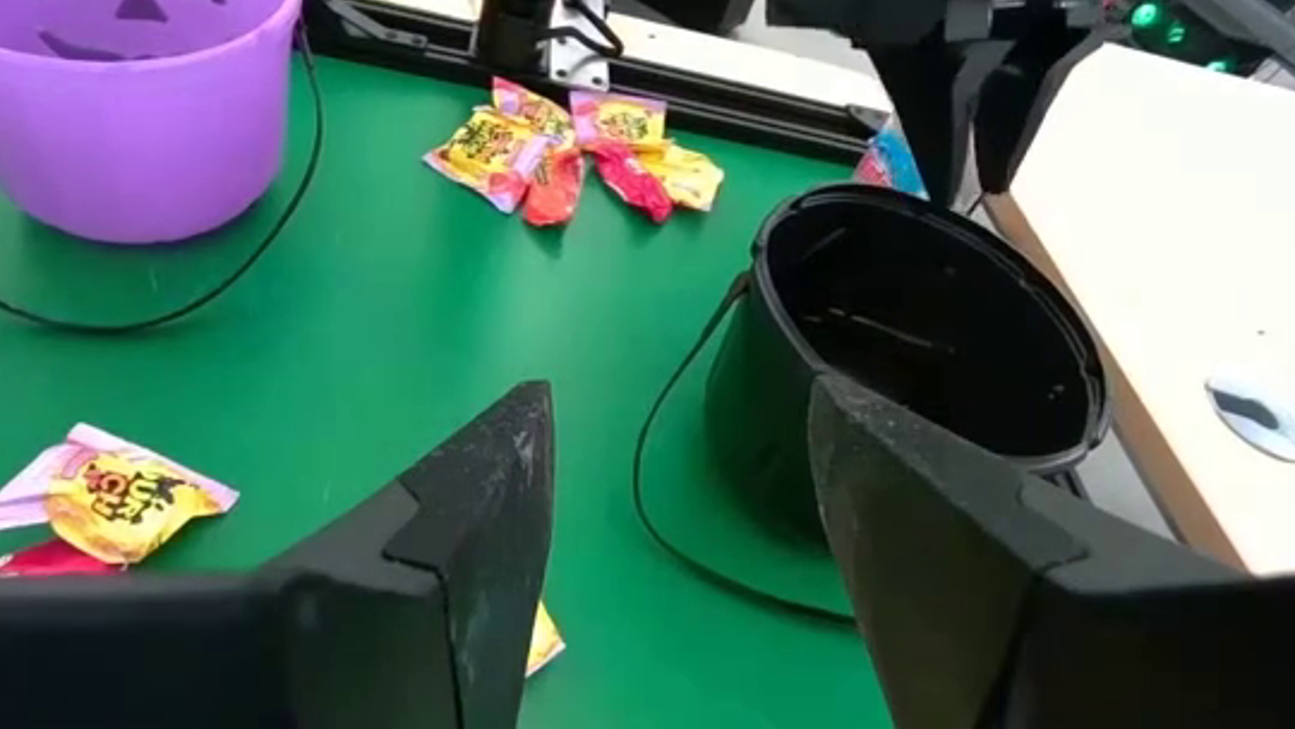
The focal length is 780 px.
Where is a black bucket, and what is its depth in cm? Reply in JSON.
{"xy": [895, 300], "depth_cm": 46.2}
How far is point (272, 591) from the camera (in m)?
0.037
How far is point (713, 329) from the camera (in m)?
0.499
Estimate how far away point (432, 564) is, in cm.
6.0
